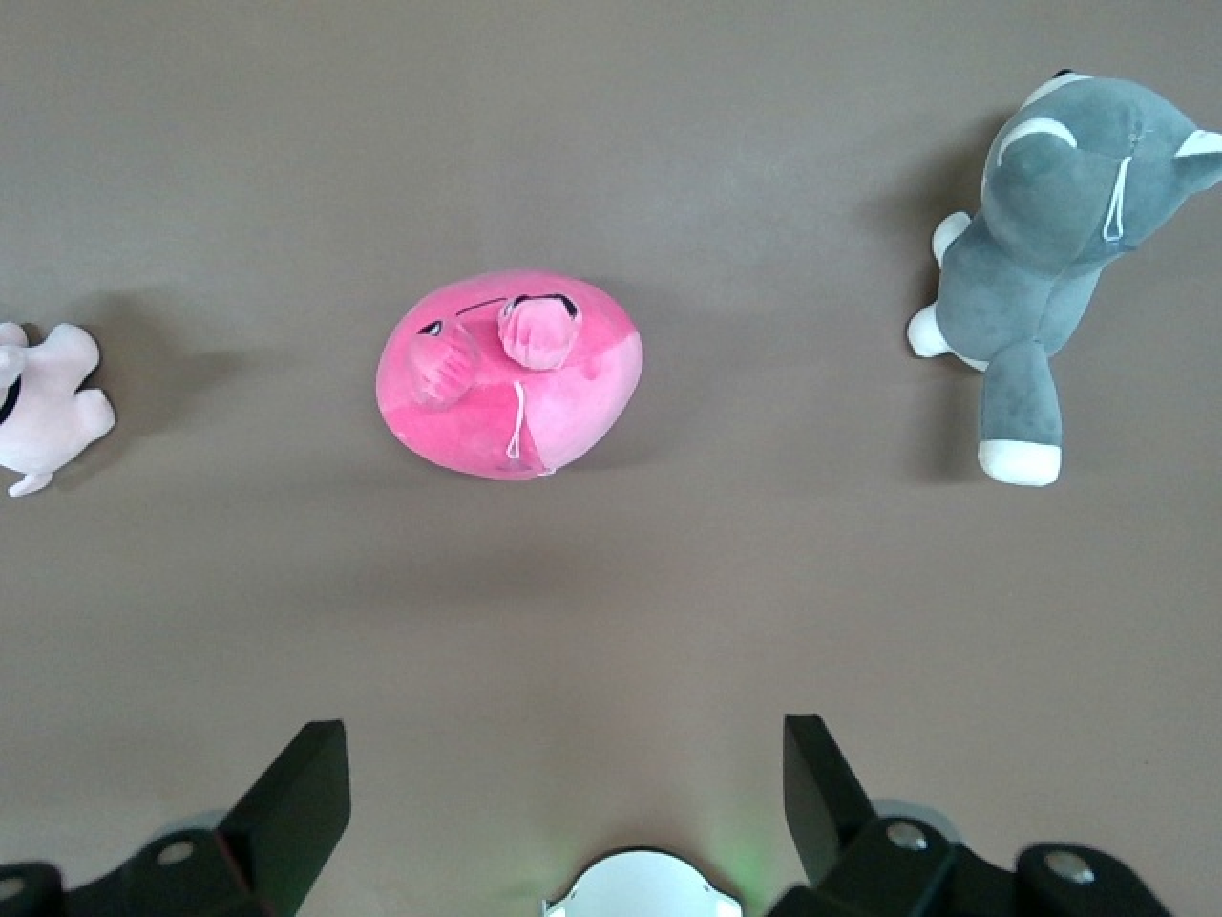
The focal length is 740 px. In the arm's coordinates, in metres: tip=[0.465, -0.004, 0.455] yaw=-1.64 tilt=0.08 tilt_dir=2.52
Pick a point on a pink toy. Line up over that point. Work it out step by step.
Pink toy: pixel (510, 367)
Where the gripper would land: (619, 432)
Offset right in the image ≈ -0.062 m
Offset up in the image ≈ 0.063 m
Image right, in the arm's axes = (cos(yaw), sin(yaw)) = (cos(-1.64), sin(-1.64)) = (-0.069, -0.998)
Image up, in the arm's axes = (-sin(yaw), cos(yaw)) = (0.998, -0.069)
Move = offset right × image right + offset up × image up = -0.062 × (-0.069, -0.998) + 0.063 × (0.998, -0.069) = (0.067, 0.058) m
Target = tip + move = (0.465, -0.004) + (0.067, 0.058) = (0.532, 0.054) m
Distance to move = √(0.067² + 0.058²) = 0.089 m
Lined up to begin with (within 0.02 m)? 0.089 ≥ 0.02, so no
